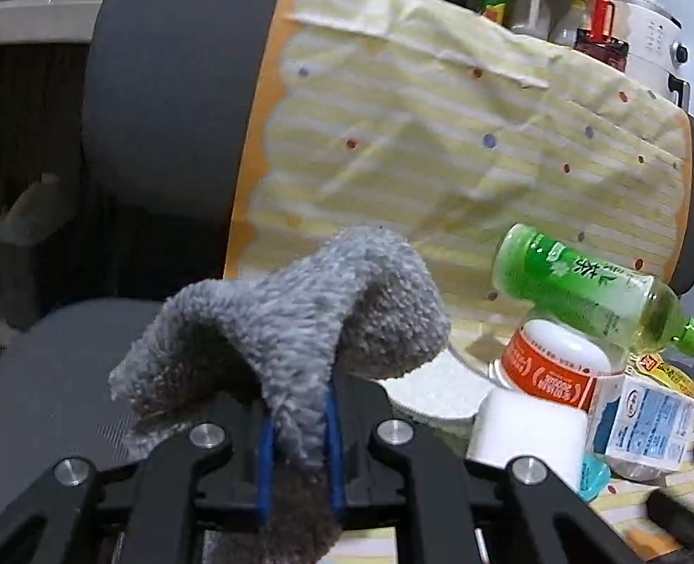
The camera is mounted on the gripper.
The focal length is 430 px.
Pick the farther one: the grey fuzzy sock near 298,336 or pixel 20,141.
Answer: Pixel 20,141, by depth.
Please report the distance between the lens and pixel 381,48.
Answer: Maybe 37.6cm.
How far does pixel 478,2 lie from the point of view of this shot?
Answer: Estimated at 71.4cm.
